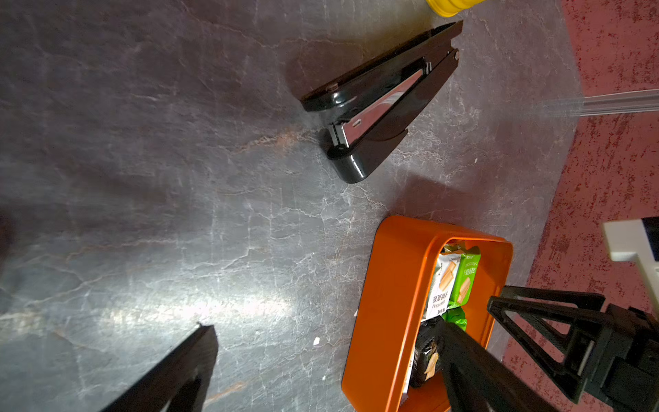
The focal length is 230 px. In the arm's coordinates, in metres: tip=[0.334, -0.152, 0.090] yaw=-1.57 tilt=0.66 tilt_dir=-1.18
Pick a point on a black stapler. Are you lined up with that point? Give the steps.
Black stapler: at (381, 95)
Where the gripper would land if it went straight down: (260, 260)
Offset right in the image ≈ 0.085 m
Offset up in the image ≈ 0.103 m
Image right, in the arm's axes = (cos(yaw), sin(yaw)) = (cos(-1.57), sin(-1.57)) = (0.001, -1.000)
Image up, in the arm's axes = (-sin(yaw), cos(yaw)) = (1.000, 0.001)
Move = offset right · image right + offset up · image up = 0.085 · (0.001, -1.000) + 0.103 · (1.000, 0.001) = (0.103, -0.085) m
Target = tip + move = (0.334, -0.152) + (0.103, -0.085) = (0.437, -0.237) m
Length of the move = √(0.103² + (-0.085)²) = 0.134 m
Lined up (within 0.02 m)? 0.134 ≥ 0.02, so no
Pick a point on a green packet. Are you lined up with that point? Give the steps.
Green packet: at (470, 259)
Where the gripper would land if it went straight down: (260, 260)
Offset right in the image ≈ 0.238 m
Offset up in the image ≈ -0.054 m
Image right, in the arm's axes = (cos(yaw), sin(yaw)) = (cos(-1.57), sin(-1.57)) = (0.001, -1.000)
Image up, in the arm's axes = (-sin(yaw), cos(yaw)) = (1.000, 0.001)
Move = offset right · image right + offset up · image up = 0.238 · (0.001, -1.000) + (-0.054) · (1.000, 0.001) = (-0.054, -0.238) m
Target = tip + move = (0.334, -0.152) + (-0.054, -0.238) = (0.280, -0.390) m
Length of the move = √((-0.054)² + (-0.238)²) = 0.244 m
Lined up (within 0.02 m)? 0.244 ≥ 0.02, so no
